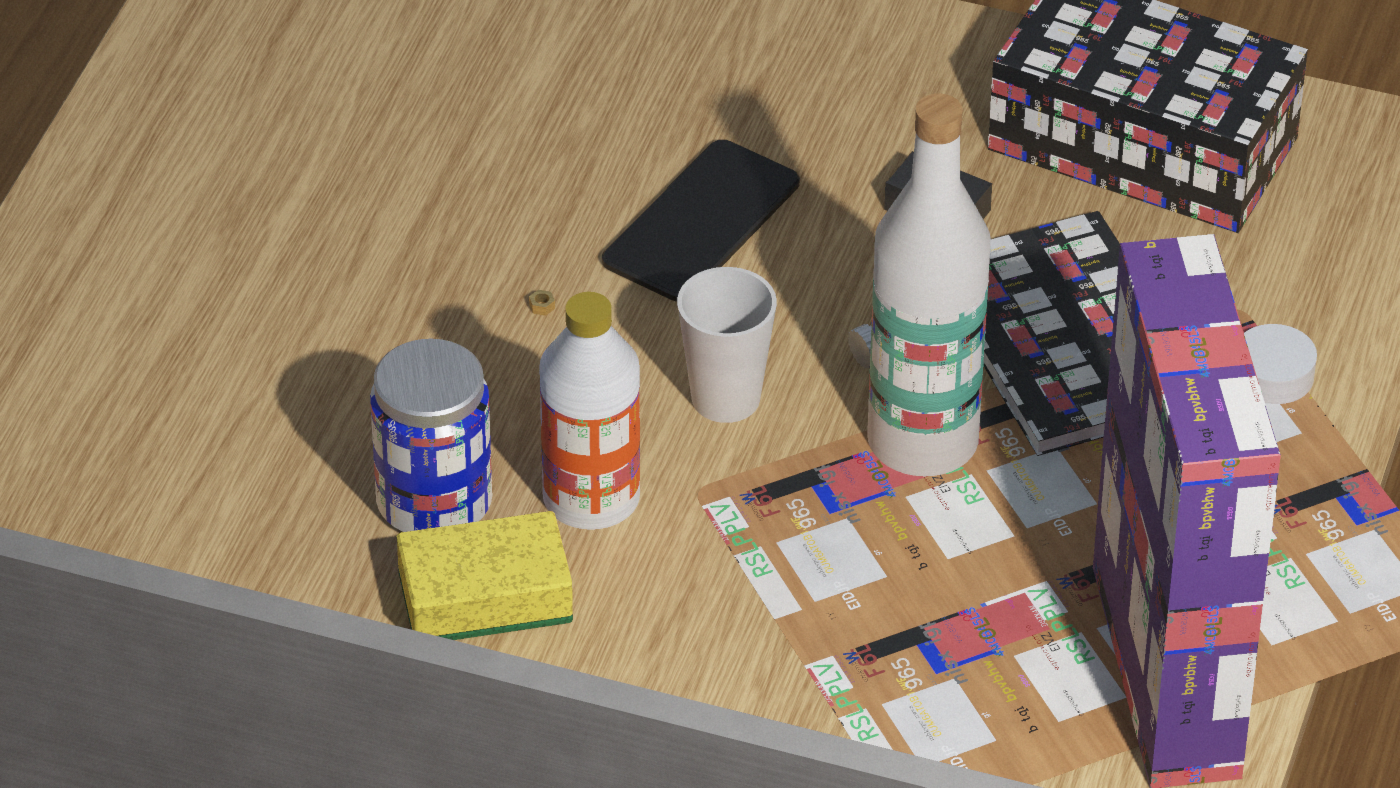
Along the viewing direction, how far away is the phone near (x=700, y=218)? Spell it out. three hundred seventy-four centimetres
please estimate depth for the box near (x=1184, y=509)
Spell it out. three hundred twenty centimetres
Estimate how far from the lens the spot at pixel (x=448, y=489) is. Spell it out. three hundred fifty centimetres
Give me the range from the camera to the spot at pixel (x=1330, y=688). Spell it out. four hundred fifty-one centimetres
